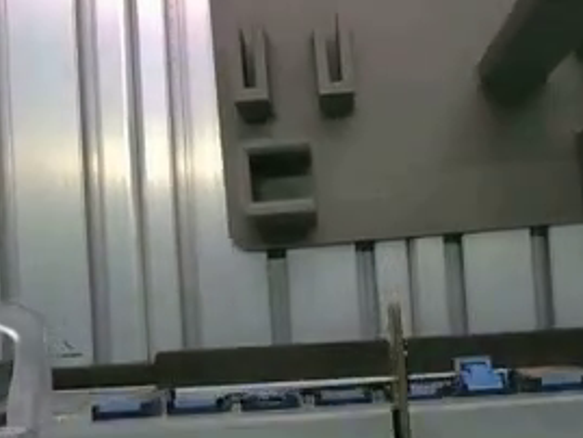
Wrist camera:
Point <271, 419> has a depth from the camera of 21.2 cm.
Point <540, 395> is at a depth of 21.7 cm.
The image puts point <109, 254> at a depth of 39.2 cm.
